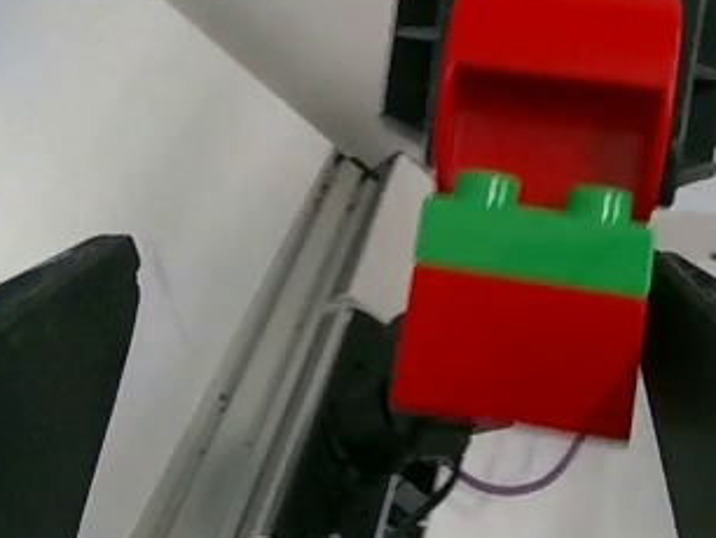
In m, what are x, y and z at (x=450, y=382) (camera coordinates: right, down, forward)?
(0.013, 0.015, 0.127)

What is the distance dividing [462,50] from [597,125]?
22 millimetres

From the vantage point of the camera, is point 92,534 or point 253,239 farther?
point 253,239

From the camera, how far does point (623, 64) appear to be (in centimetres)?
12.3

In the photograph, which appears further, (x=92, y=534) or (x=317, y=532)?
(x=317, y=532)

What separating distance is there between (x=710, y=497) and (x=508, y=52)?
0.207ft

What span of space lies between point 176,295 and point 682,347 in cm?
54.0

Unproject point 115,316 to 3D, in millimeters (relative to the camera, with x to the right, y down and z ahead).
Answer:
(-37, 7, 147)

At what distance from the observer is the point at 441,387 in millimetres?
128

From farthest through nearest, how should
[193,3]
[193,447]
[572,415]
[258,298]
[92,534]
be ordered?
[193,3]
[258,298]
[193,447]
[92,534]
[572,415]

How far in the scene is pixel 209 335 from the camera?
639 millimetres

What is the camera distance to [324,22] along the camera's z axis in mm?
784

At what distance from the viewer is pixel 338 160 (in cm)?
82.4

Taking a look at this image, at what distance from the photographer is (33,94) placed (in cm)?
63.4

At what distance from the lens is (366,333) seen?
709mm

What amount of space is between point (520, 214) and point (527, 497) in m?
0.679

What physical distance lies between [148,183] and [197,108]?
9.6cm

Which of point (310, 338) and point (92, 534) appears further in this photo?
point (310, 338)

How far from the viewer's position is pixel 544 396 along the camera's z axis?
0.125m

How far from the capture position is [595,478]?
2.725ft

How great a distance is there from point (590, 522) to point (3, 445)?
0.755 m

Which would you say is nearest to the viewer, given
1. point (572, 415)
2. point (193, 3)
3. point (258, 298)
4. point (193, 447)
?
point (572, 415)

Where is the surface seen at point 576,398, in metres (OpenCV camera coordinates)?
(0.029, 0.017, 0.124)
